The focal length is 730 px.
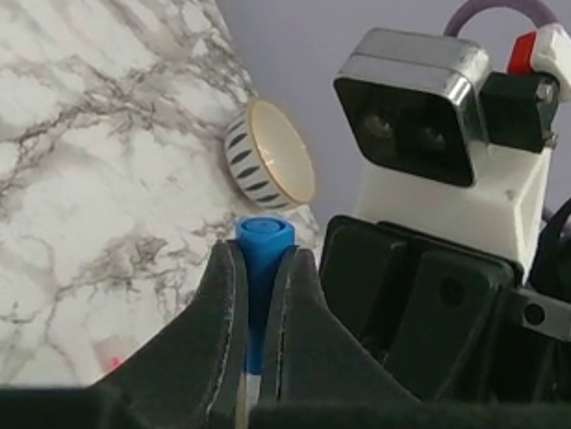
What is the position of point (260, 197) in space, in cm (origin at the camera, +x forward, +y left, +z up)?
(69.8, 2.4, 1.7)

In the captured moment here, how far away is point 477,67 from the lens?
0.198 metres

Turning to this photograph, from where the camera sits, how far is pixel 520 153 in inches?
8.40

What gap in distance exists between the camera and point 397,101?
20.5cm

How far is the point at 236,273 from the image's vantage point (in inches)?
4.93

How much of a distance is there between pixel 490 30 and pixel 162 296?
48.1cm

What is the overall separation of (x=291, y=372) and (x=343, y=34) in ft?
2.660

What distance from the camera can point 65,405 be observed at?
38mm

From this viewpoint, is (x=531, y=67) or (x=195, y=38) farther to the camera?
(x=195, y=38)

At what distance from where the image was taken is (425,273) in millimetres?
203

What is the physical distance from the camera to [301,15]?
874 mm

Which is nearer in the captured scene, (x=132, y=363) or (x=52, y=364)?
(x=132, y=363)

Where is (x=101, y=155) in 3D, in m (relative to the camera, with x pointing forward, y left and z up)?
(0.554, 0.140, 0.046)

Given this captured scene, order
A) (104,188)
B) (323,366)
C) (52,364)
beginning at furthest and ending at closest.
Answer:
(104,188)
(52,364)
(323,366)

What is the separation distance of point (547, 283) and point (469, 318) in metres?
0.095

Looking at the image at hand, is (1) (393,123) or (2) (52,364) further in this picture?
(2) (52,364)

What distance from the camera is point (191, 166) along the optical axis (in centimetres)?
66.1

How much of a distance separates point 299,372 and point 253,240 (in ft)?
0.180

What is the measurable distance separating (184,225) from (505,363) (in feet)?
1.405

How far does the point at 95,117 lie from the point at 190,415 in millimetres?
525

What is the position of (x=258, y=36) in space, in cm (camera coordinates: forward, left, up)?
(89.8, 3.3, 22.3)

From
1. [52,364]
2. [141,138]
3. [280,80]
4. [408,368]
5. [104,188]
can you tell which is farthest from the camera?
[280,80]

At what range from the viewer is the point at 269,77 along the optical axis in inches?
35.46
